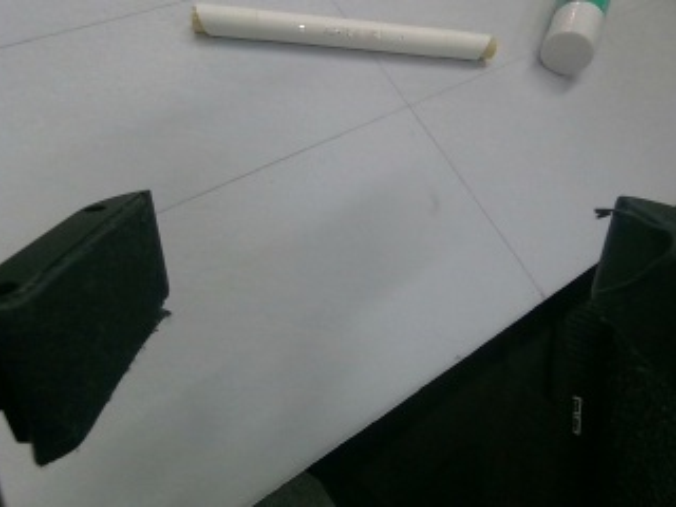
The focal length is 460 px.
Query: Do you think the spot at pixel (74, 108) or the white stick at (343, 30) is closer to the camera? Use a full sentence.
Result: Between the spot at pixel (74, 108) and the white stick at (343, 30), the one more in the foreground is the spot at pixel (74, 108).
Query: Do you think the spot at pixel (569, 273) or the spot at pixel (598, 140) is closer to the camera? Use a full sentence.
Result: Between the spot at pixel (569, 273) and the spot at pixel (598, 140), the one more in the foreground is the spot at pixel (569, 273).
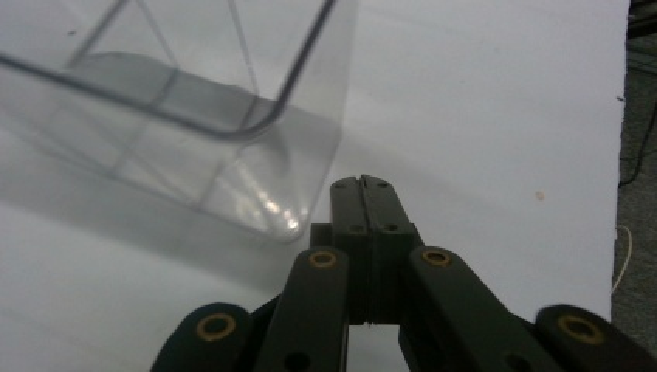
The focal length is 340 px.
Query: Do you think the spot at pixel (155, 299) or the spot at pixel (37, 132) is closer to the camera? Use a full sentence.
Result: Between the spot at pixel (155, 299) and the spot at pixel (37, 132), the one more in the foreground is the spot at pixel (155, 299).
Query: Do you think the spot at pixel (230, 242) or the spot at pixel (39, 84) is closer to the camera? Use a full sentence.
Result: Between the spot at pixel (230, 242) and the spot at pixel (39, 84), the one more in the foreground is the spot at pixel (230, 242).
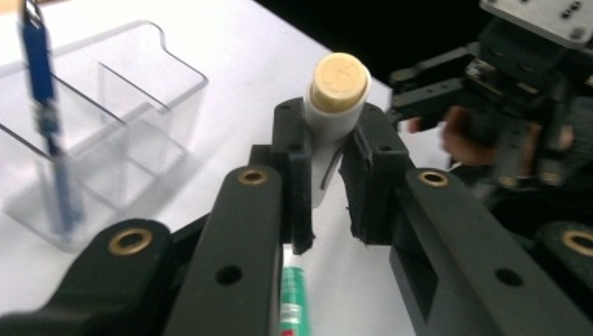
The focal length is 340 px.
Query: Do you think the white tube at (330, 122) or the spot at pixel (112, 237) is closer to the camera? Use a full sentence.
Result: Between the white tube at (330, 122) and the spot at pixel (112, 237), the one more in the foreground is the spot at pixel (112, 237).
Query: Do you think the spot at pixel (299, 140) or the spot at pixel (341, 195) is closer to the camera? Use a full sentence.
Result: Between the spot at pixel (299, 140) and the spot at pixel (341, 195), the one more in the foreground is the spot at pixel (299, 140).
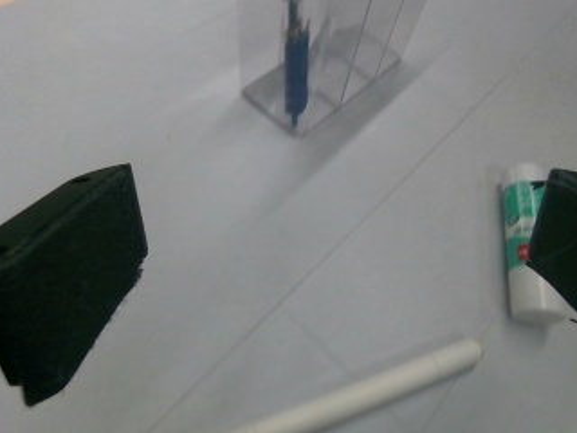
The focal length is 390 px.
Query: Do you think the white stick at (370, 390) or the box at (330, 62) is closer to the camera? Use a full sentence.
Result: Between the white stick at (370, 390) and the box at (330, 62), the one more in the foreground is the white stick.
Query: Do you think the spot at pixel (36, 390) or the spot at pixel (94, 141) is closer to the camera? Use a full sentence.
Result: Between the spot at pixel (36, 390) and the spot at pixel (94, 141), the one more in the foreground is the spot at pixel (36, 390).
